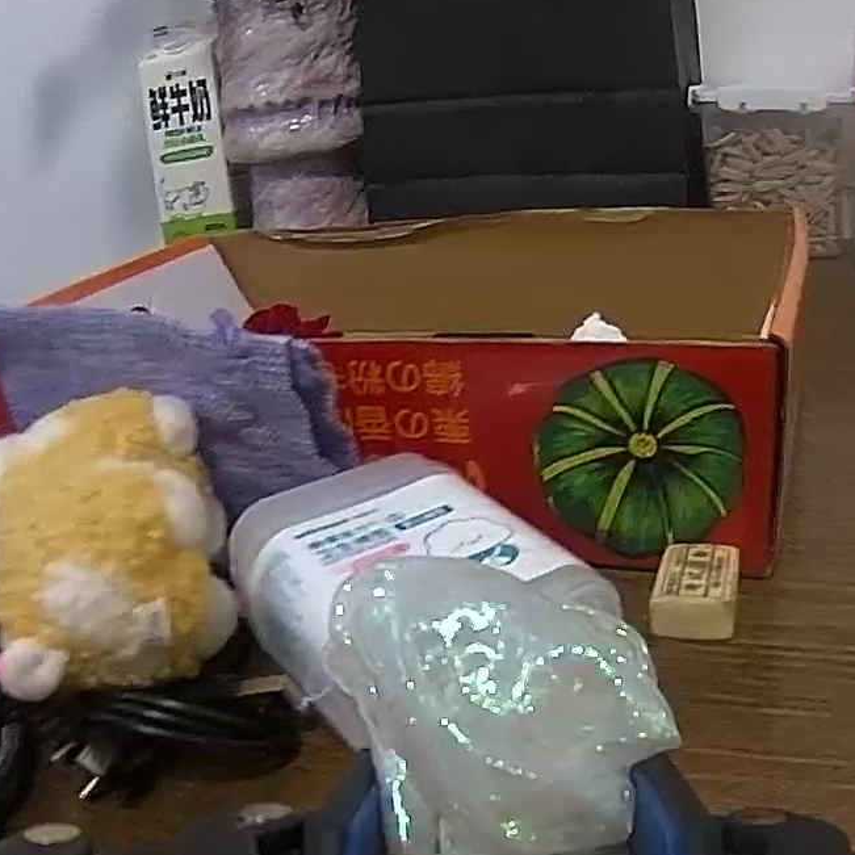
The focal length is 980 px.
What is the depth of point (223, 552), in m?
0.242
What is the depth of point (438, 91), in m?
0.689
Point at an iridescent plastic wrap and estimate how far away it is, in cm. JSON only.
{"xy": [507, 704], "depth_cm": 13.0}
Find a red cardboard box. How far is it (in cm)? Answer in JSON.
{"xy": [645, 443], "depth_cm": 26.7}
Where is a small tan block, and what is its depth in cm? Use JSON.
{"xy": [696, 574], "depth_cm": 26.2}
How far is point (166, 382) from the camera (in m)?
0.263
